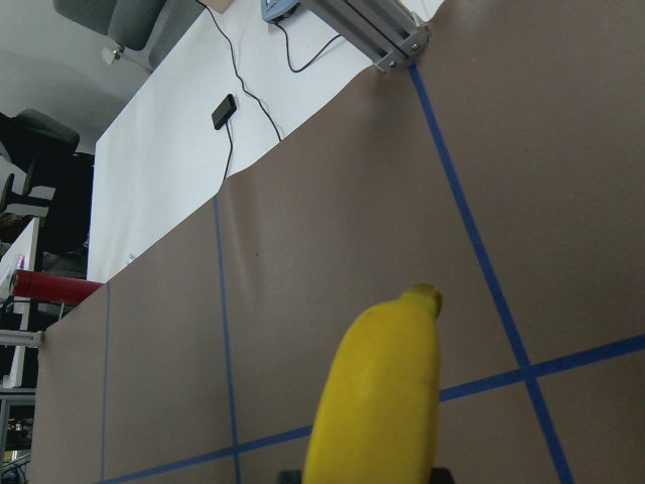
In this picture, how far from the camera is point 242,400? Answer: It's about 62 cm away.
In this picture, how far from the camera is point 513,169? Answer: It's about 43 cm away.
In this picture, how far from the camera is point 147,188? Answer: It's about 124 cm away.
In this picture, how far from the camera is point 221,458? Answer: It's about 63 cm away.
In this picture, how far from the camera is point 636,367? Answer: It's about 33 cm away.
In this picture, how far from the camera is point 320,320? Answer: It's about 56 cm away.
